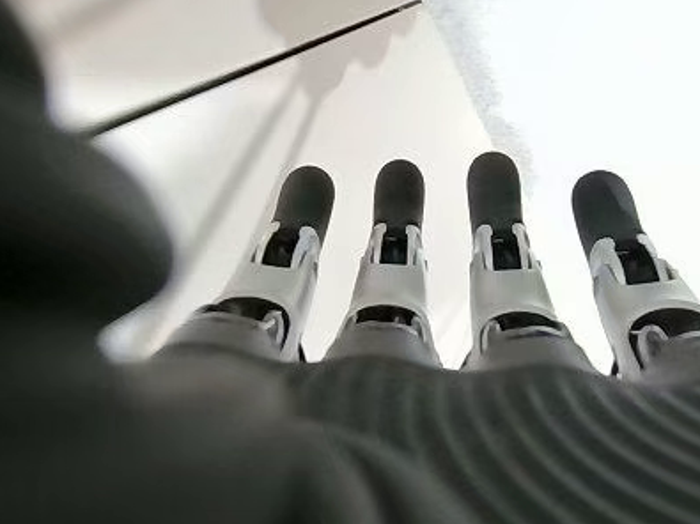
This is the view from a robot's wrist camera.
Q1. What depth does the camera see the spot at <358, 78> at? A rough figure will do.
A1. The camera sees the spot at <358, 78> at a depth of 262 mm.

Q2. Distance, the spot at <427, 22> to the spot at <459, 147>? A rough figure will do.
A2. A string stretched from the spot at <427, 22> to the spot at <459, 147> would measure 84 mm.

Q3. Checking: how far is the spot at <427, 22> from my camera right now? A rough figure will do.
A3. The distance from the camera to the spot at <427, 22> is 342 mm.

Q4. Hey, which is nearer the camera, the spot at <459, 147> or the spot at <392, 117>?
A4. Of the spot at <459, 147> and the spot at <392, 117>, the shallower in depth is the spot at <392, 117>.

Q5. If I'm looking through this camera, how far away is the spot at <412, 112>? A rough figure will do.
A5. The distance between the camera and the spot at <412, 112> comes out to 299 mm.

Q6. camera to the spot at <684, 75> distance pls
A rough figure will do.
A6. The spot at <684, 75> lies at roughly 391 mm from the camera.

